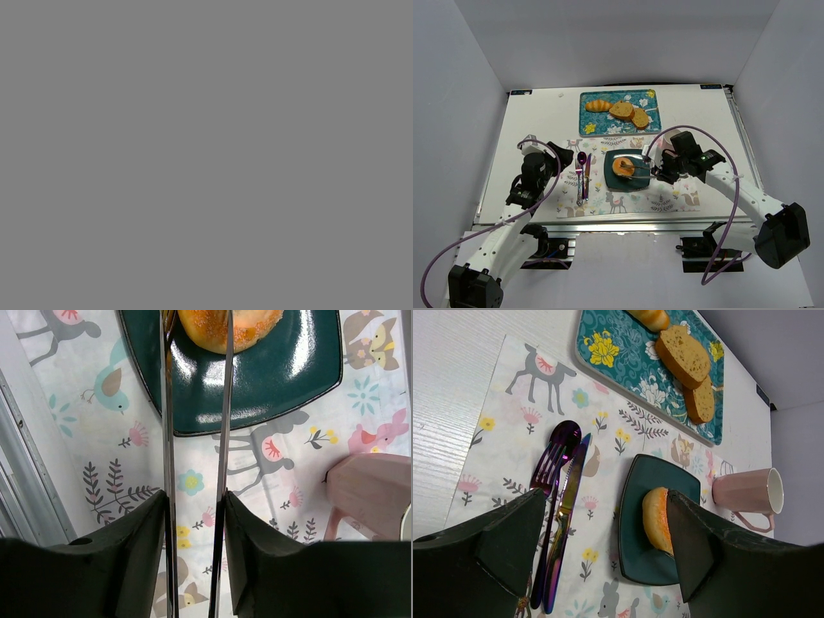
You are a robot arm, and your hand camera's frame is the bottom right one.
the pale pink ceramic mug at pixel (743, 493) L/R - right
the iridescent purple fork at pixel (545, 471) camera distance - 28.2 cm
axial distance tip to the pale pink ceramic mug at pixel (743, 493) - 17.4 cm
